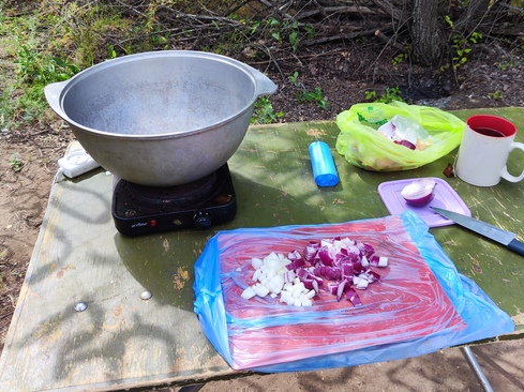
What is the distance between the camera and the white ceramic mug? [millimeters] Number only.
891
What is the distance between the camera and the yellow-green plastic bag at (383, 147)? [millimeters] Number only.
927
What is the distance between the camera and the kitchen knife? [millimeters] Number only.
796
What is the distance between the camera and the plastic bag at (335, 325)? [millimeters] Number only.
687
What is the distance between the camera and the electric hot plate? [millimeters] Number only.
803
